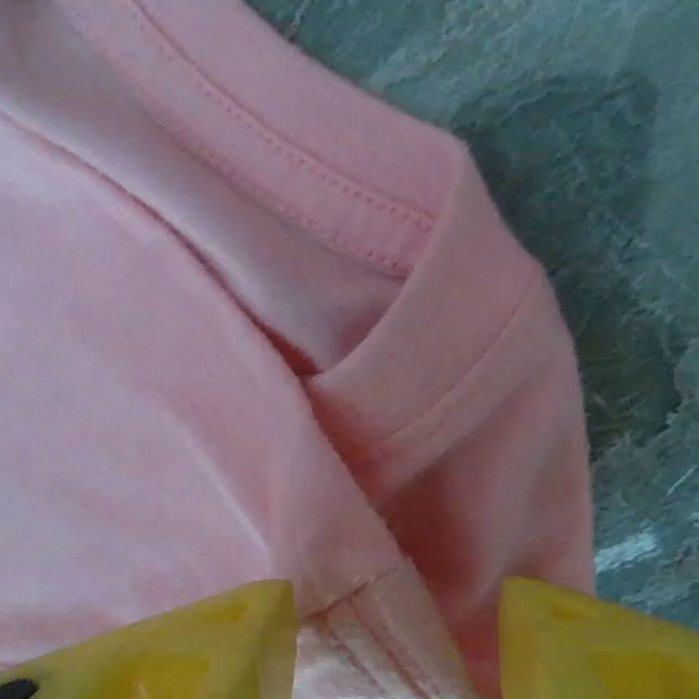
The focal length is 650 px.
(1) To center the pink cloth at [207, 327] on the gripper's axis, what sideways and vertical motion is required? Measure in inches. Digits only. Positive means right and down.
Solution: -1.2, -1.2
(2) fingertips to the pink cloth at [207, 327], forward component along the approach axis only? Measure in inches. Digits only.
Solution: 1.3
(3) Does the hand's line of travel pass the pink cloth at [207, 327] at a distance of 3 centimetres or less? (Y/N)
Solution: N.
